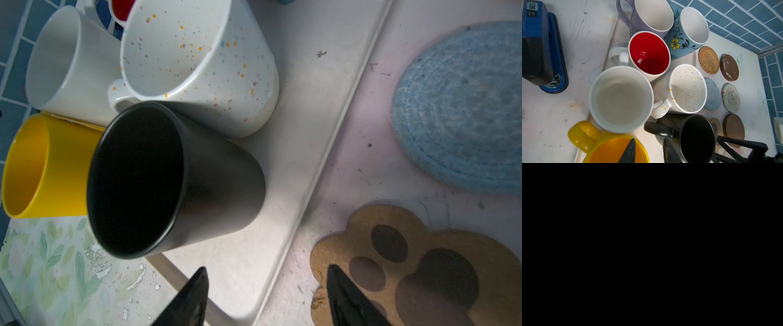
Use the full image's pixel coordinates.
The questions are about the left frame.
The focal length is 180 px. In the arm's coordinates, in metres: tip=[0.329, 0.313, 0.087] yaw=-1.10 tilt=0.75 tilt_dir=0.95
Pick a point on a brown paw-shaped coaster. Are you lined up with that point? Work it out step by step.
Brown paw-shaped coaster: at (396, 254)
Going straight down, the gripper lands at: (296, 247)
Offset right in the image ≈ 0.071 m
Offset up in the image ≈ 0.001 m
Image right, in the arm's axes = (cos(yaw), sin(yaw)) = (cos(-1.10), sin(-1.10)) = (0.454, -0.891)
Image up, in the arm's axes = (-sin(yaw), cos(yaw)) = (0.891, 0.454)
Move = offset right × image right + offset up × image up = 0.071 × (0.454, -0.891) + 0.001 × (0.891, 0.454) = (0.033, -0.063) m
Target = tip + move = (0.329, 0.313) + (0.033, -0.063) = (0.362, 0.250) m
Length of the move = √(0.033² + (-0.063)²) = 0.071 m
Lined up (within 0.02 m)? 0.071 ≥ 0.02, so no
